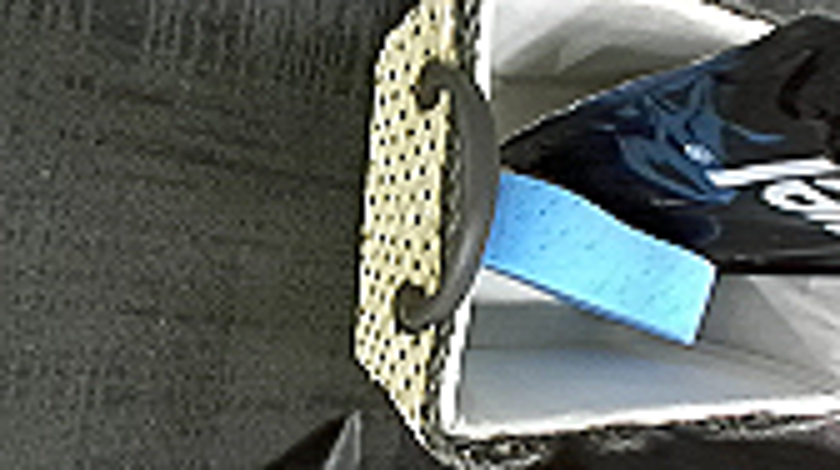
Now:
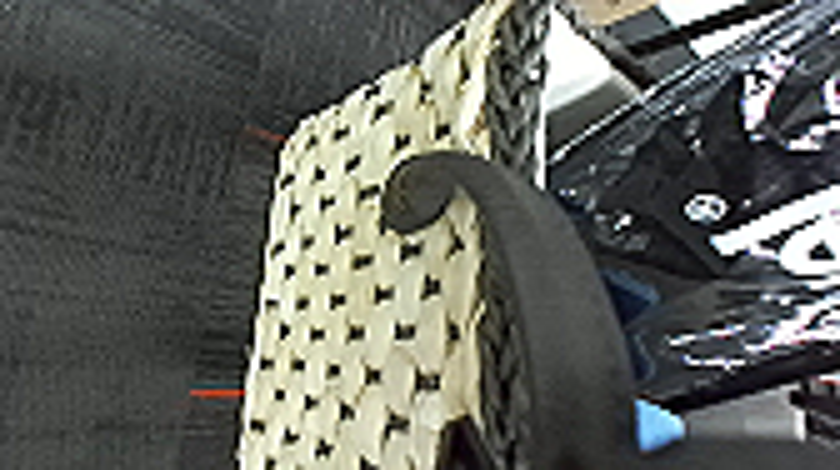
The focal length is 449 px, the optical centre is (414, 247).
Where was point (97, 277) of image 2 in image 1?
[298, 220]
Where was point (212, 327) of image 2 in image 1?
hidden
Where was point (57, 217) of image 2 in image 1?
[256, 147]
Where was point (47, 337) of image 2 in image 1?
[254, 294]
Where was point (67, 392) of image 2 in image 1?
[279, 358]
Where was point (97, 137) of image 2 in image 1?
[290, 40]
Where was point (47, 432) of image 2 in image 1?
[262, 403]
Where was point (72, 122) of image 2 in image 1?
[262, 22]
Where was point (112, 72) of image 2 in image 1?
out of view
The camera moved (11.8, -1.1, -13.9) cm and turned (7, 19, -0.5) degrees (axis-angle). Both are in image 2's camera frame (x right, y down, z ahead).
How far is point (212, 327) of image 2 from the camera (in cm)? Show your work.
In image 1: hidden, so can't triangulate
Depth ≈ 53.6 cm
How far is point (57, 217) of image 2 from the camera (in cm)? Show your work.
In image 1: (256, 147)
Lens distortion: small
Without the rotation = (256, 147) rotated by (-7, -19, 0.5) degrees = (66, 187)
Parallax in y = 187 - 217 = -30 px
Pixels from centre = 187 - 247 = -60 px
Depth = (focal length · move down - pixels from centre · move ahead) / parallax = (449 · (-1.1) - (-60) · (-13.9)) / (-30) = (-493.9 - 834) / (-30) = -1327.9 / (-30) = 44.3 cm
